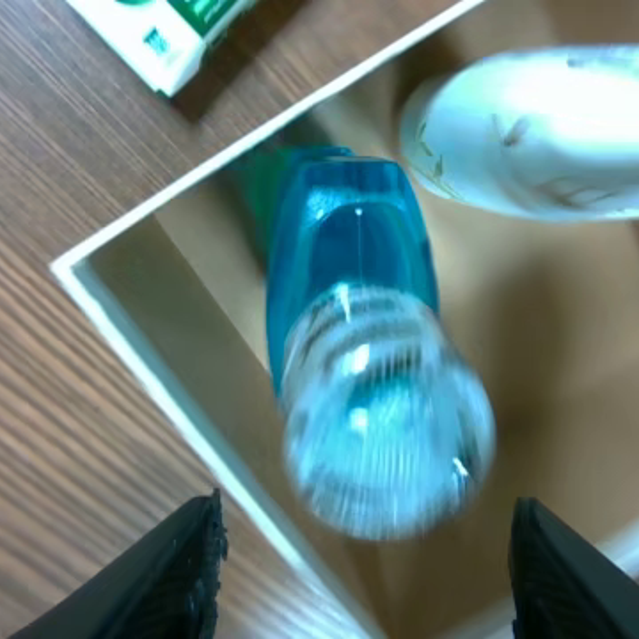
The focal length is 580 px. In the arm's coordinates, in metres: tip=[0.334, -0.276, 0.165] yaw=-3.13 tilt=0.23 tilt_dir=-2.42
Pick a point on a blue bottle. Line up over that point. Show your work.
Blue bottle: at (382, 400)
Spot straight below the gripper: (300, 280)
Error right in the image ≈ 0.003 m
Error up in the image ≈ 0.020 m, ignoring height (the point only appears below the landing spot because of the viewpoint)
Image right, in the arm's axes = (cos(yaw), sin(yaw)) = (cos(-3.13), sin(-3.13)) = (-1.000, -0.012)
Image up, in the arm's axes = (-sin(yaw), cos(yaw)) = (0.012, -1.000)
Move = error right · image right + error up · image up = 0.003 · (-1.000, -0.012) + 0.020 · (0.012, -1.000) = (-0.003, -0.020) m
New position = tip + move = (0.334, -0.276) + (-0.003, -0.020) = (0.331, -0.296) m
Distance to move = √((-0.003)² + (-0.020)²) = 0.02022 m
Lined up already (within 0.02 m)? 0.02022 ≥ 0.02, so no
